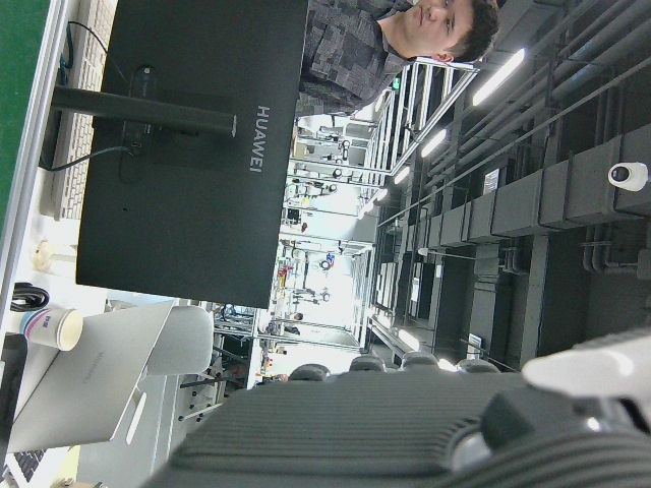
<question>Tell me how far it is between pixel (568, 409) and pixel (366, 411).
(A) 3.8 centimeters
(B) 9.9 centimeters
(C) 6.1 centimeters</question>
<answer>(A)</answer>
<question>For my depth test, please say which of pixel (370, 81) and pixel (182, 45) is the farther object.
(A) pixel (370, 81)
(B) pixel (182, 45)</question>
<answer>(A)</answer>
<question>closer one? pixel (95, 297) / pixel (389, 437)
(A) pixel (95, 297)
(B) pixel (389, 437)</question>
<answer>(B)</answer>
